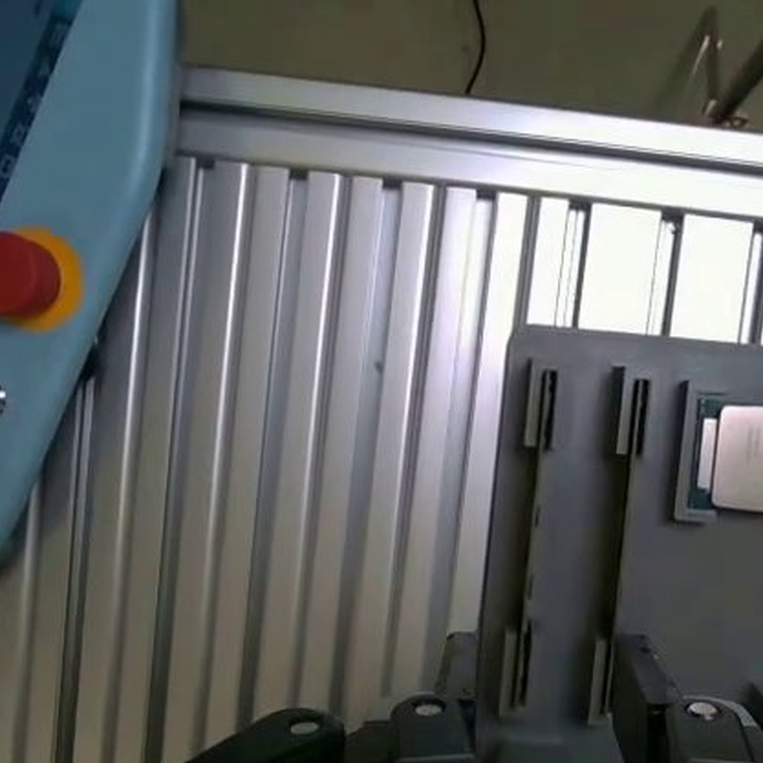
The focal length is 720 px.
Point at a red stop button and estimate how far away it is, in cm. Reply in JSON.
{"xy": [8, 273], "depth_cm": 24.5}
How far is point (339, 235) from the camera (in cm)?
30.9
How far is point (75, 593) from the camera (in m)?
0.32
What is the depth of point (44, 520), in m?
0.31
